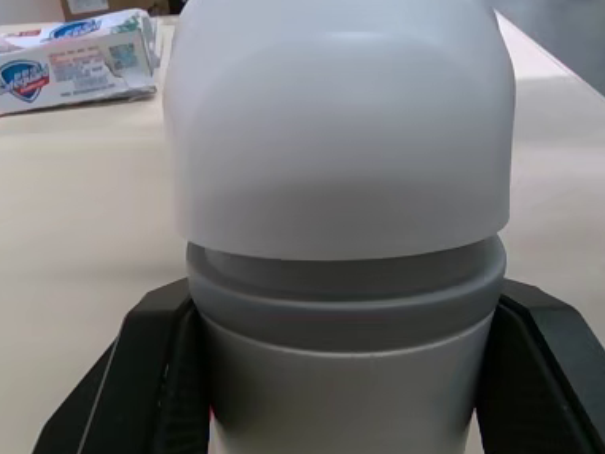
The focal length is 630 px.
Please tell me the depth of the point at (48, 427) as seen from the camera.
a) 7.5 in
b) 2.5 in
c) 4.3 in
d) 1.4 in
b) 2.5 in

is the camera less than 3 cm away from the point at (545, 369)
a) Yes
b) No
b) No

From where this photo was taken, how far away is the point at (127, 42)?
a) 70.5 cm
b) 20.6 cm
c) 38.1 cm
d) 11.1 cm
c) 38.1 cm

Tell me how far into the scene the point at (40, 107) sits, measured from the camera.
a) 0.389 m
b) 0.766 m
a) 0.389 m

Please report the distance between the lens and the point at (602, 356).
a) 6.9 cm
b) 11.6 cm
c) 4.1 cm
a) 6.9 cm

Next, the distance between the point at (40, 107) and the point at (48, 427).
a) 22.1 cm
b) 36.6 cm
b) 36.6 cm

